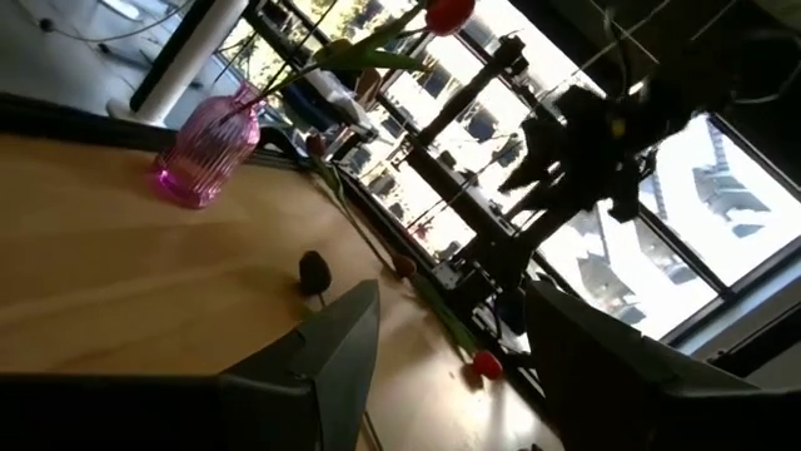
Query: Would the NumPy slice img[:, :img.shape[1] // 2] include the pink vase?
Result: Yes.
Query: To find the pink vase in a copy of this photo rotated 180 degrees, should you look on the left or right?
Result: Right.
